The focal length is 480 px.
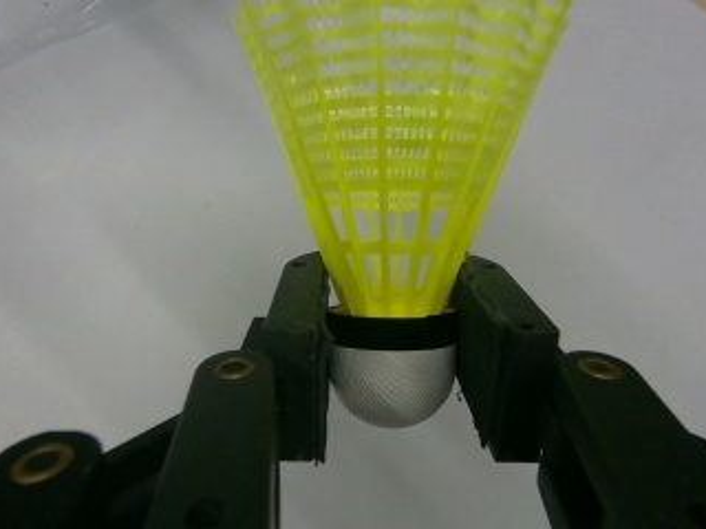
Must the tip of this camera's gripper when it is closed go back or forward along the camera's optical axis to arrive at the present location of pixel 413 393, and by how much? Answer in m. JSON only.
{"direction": "back", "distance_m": 0.033}

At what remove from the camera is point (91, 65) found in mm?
189

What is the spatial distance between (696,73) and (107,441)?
11.09 inches

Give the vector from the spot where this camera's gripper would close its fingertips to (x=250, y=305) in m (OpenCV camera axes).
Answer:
(-0.044, 0.008, 0.054)

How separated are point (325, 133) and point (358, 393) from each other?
0.140ft

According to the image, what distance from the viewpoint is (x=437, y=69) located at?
0.060m

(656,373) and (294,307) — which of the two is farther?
(656,373)

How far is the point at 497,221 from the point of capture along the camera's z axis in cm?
18.5

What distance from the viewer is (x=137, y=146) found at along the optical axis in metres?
0.181

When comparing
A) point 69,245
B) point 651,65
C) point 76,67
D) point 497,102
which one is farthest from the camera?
point 651,65

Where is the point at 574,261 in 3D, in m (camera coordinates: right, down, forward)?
(0.085, -0.001, 0.183)

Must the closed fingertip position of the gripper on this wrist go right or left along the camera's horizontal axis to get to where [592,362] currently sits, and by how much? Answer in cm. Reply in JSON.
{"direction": "right", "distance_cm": 2.7}

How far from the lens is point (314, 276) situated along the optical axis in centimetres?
8.7

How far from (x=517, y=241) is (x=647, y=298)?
54mm

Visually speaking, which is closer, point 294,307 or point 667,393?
point 294,307

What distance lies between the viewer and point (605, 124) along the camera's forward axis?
8.04 inches

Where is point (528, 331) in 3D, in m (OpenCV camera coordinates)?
(0.026, 0.010, 0.070)

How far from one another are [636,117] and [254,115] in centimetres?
16.2

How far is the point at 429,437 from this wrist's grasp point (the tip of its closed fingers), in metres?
0.071

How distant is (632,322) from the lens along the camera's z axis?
7.01 inches

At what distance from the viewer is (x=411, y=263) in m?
0.070

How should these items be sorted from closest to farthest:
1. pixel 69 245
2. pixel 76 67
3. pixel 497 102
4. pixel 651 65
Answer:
pixel 497 102 < pixel 69 245 < pixel 76 67 < pixel 651 65

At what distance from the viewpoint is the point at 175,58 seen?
0.636 ft

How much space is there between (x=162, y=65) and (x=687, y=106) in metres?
0.226

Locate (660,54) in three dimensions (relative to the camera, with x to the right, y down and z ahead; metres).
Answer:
(0.141, -0.097, 0.219)

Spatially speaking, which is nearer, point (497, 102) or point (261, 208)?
point (497, 102)

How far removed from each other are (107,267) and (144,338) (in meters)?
0.029
